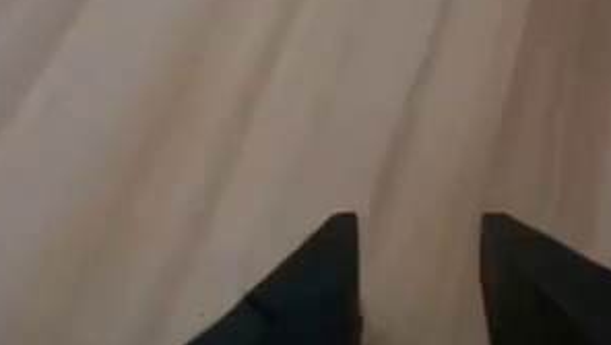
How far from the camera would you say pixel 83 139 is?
0.169 meters

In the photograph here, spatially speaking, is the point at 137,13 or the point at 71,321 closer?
the point at 71,321

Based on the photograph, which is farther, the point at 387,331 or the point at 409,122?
the point at 409,122

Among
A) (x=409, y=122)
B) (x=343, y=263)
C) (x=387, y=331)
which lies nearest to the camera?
(x=343, y=263)

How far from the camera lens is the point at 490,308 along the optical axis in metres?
0.098

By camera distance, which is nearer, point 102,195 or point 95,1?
point 102,195

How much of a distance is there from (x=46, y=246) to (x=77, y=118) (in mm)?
33

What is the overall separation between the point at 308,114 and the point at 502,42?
58 millimetres

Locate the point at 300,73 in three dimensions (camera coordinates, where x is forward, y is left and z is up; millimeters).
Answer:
(176, 1, 26)

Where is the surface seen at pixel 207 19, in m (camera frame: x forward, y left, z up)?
(0.184, 0.026, 0.042)

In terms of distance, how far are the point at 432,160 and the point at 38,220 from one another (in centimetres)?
9.3

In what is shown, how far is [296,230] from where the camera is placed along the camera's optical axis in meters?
0.157

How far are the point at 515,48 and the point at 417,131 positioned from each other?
0.128 feet

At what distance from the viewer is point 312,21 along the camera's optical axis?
0.602 feet

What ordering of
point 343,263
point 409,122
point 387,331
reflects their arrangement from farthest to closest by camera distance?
point 409,122
point 387,331
point 343,263

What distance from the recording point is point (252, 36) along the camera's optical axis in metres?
0.182

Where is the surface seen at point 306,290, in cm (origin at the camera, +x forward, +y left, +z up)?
(7.7, 0.0, -1.3)

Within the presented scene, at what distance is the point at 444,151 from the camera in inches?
6.50

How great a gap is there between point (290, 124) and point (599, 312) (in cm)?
10.9

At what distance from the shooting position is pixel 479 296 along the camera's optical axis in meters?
0.149

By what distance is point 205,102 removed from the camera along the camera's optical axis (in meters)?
0.173

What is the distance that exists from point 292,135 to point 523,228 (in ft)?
0.269

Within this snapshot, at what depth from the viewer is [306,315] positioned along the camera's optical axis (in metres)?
0.071
